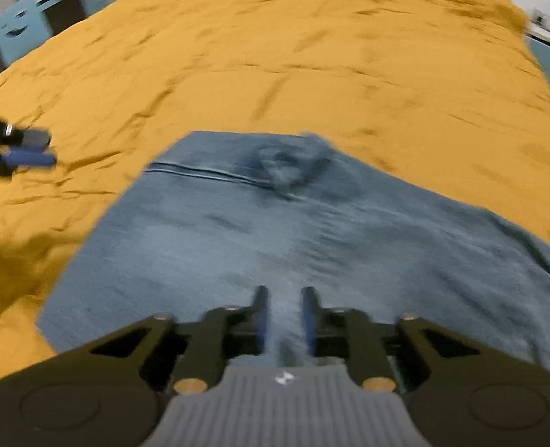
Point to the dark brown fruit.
The camera can't see the dark brown fruit from here.

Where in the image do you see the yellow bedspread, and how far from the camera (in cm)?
(290,58), 51.9 cm

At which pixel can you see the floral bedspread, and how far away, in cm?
I can't see the floral bedspread here.

